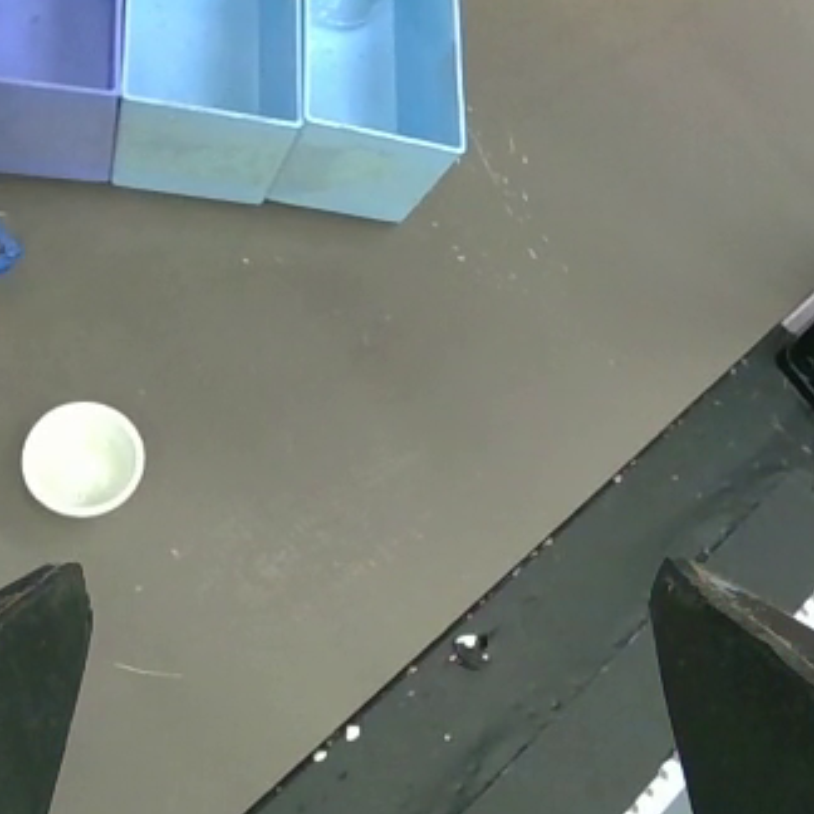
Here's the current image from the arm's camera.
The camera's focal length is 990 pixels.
the blue divided tray at x=360, y=169 lateral position vs fingertips - Left by 0.004 m
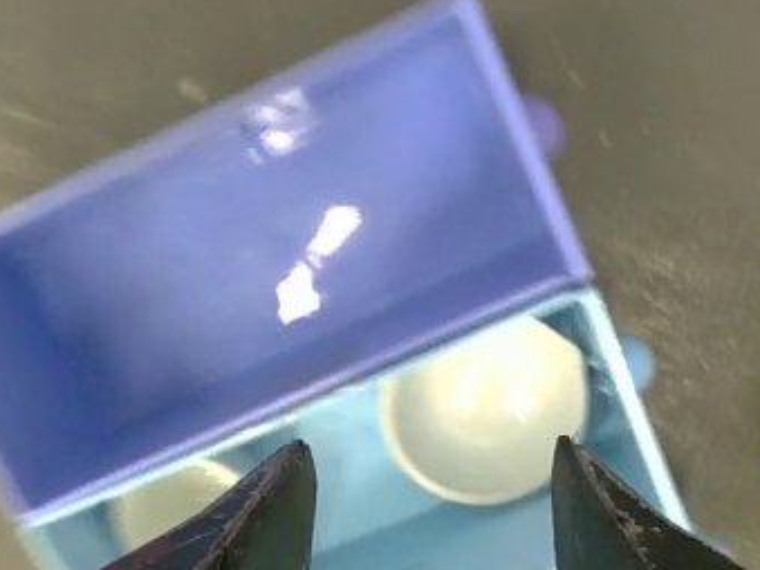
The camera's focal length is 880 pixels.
the dish at x=489, y=407 lateral position vs fingertips - Right by 0.015 m
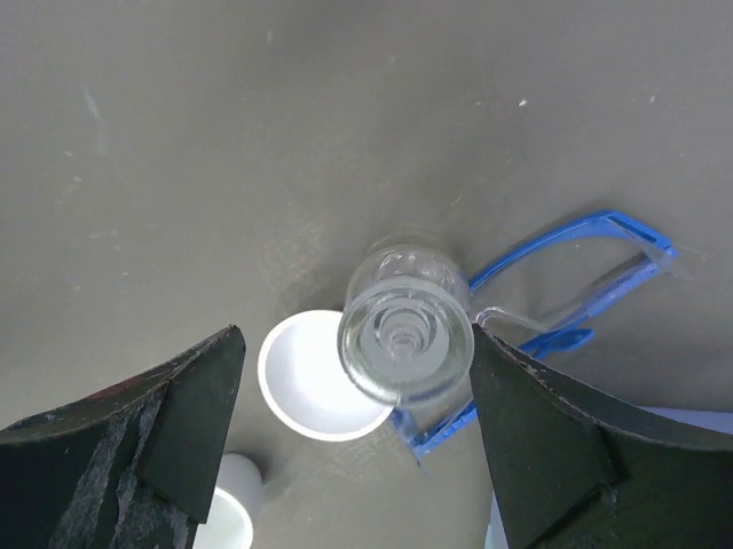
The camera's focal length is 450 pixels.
the white round dish at x=304, y=383 lateral position vs fingertips - Left by 0.026 m
